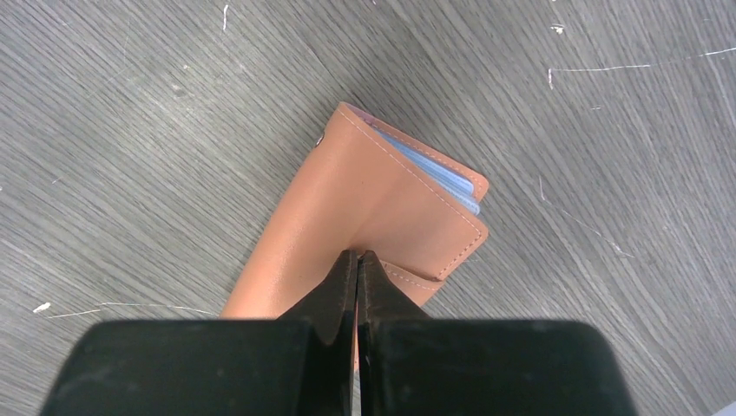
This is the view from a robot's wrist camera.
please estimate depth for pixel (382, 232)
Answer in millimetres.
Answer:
Roughly 148mm.
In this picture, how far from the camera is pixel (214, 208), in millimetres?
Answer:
Looks like 150mm.
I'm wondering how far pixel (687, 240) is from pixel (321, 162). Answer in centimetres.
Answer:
That's roughly 18.4cm.
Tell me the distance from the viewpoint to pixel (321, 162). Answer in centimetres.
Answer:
It's about 13.7cm away.
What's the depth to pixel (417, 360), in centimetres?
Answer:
3.2cm, roughly.
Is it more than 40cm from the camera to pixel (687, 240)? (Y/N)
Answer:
N.
